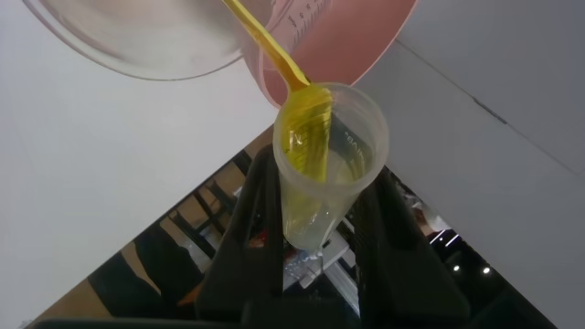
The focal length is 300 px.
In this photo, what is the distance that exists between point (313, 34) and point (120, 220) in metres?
0.27

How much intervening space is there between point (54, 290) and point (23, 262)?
8.8 centimetres

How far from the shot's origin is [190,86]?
0.790 feet

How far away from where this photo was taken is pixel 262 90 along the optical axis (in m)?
0.17

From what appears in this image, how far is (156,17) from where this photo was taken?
0.18 metres

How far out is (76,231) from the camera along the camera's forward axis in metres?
0.28

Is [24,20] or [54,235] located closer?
[24,20]

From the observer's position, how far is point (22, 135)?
181 mm

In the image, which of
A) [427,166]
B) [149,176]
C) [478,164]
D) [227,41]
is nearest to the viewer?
[227,41]

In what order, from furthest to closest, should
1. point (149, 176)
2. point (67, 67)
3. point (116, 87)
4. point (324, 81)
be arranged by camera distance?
point (149, 176), point (324, 81), point (116, 87), point (67, 67)

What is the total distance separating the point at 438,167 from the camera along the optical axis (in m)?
0.49

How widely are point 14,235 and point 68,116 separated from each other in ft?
0.41

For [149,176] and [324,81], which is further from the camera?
[149,176]

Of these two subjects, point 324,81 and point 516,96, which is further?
point 516,96

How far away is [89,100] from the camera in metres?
0.19

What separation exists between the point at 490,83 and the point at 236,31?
0.27 m

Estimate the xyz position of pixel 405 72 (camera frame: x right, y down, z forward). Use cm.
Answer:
(16.4, -13.5, 42.1)

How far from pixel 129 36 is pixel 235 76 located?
0.329ft

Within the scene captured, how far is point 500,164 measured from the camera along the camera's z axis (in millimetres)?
380

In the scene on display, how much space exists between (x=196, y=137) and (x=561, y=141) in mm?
368

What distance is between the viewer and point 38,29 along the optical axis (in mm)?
148

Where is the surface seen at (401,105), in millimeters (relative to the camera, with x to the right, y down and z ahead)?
(177, -99, 472)

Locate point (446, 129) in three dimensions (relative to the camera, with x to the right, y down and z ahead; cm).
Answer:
(22.5, -5.6, 42.6)
